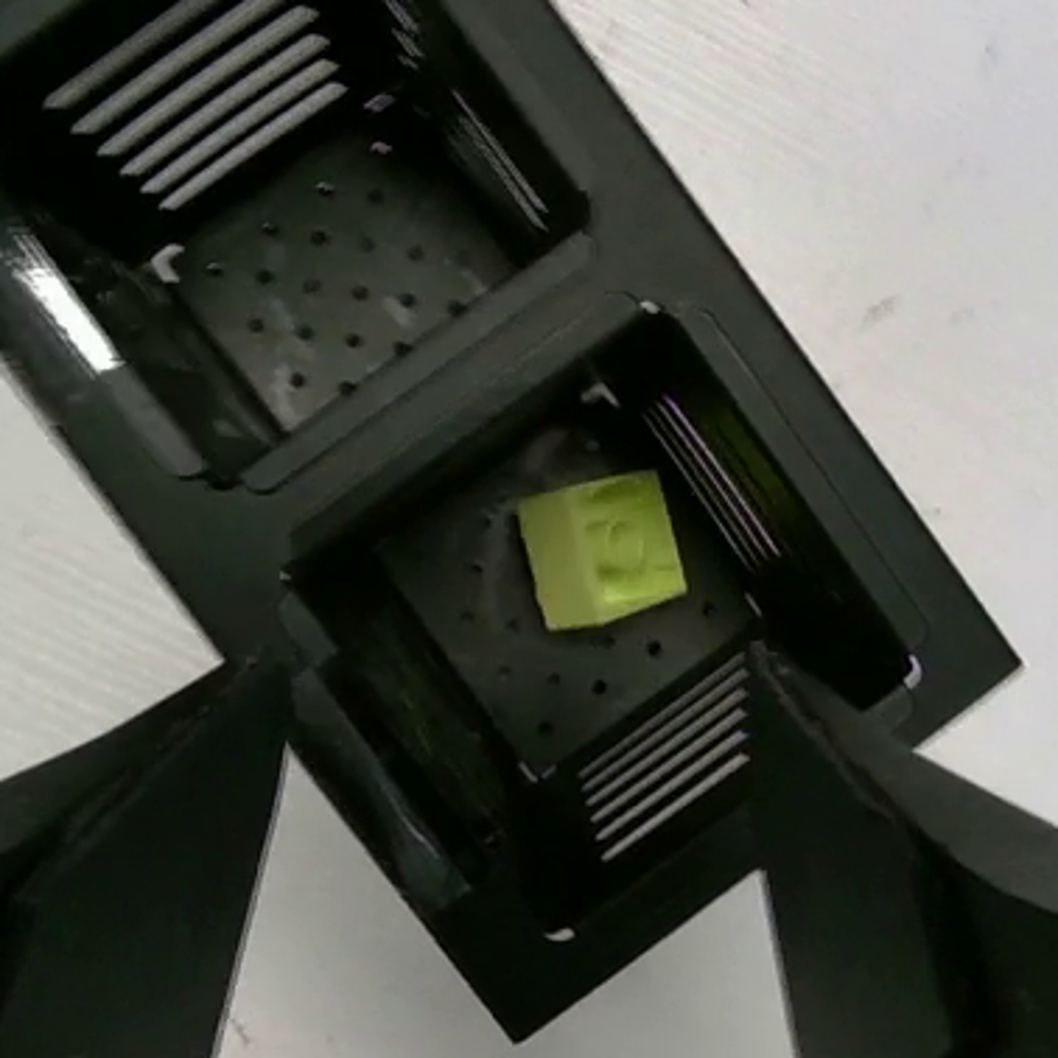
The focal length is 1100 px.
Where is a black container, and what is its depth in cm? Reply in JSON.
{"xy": [275, 180], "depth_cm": 27.7}
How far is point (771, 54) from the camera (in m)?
0.31
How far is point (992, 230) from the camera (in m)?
0.31
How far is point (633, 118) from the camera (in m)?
0.18
